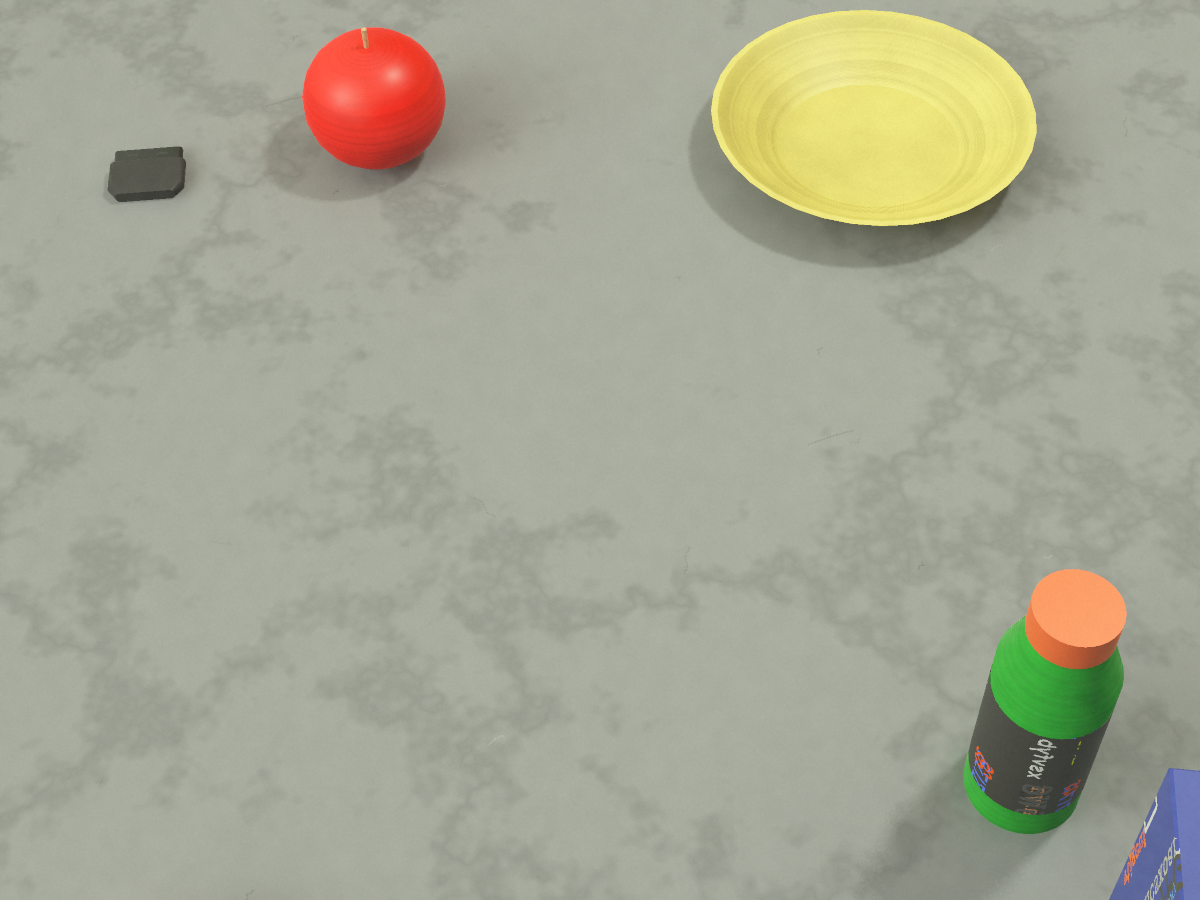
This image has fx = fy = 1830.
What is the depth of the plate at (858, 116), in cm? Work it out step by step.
Physical span ≈ 15.3 cm
Endpoints: (712, 106), (1035, 129)
Apparent span = √((1035 - 712)² + (129 - 106)²) = 324 px
Distance = focal length · physical span / apparent span = 1830 · 15.3 / 324 = 86.4 cm
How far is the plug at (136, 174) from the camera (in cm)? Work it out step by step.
Physical span ≈ 3.6 cm
Endpoints: (109, 177), (185, 171)
Apparent span = √((185 - 109)² + (177 - 171)²) = 76 px
Distance = focal length · physical span / apparent span = 1830 · 3.6 / 76 = 86.7 cm
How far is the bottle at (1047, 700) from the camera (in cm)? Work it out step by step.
Physical span ≈ 4.1 cm
Endpoints: (988, 679), (1108, 723)
Apparent span = √((1108 - 988)² + (723 - 679)²) = 128 px
Distance = focal length · physical span / apparent span = 1830 · 4.1 / 128 = 58.6 cm
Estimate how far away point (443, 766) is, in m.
0.69
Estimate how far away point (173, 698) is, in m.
0.71
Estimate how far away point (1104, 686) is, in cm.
59.7
